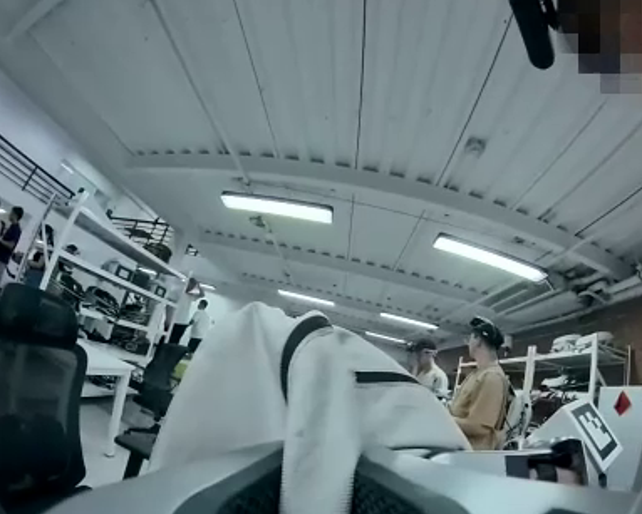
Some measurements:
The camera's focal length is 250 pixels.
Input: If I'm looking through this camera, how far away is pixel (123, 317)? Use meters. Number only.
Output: 2.533
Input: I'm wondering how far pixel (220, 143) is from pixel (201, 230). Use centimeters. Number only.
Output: 247.5
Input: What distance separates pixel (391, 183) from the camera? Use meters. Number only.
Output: 2.253
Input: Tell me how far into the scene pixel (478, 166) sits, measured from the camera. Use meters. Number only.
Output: 1.881
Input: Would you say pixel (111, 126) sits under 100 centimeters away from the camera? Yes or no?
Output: no
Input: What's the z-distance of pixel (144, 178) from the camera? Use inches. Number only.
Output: 120.6
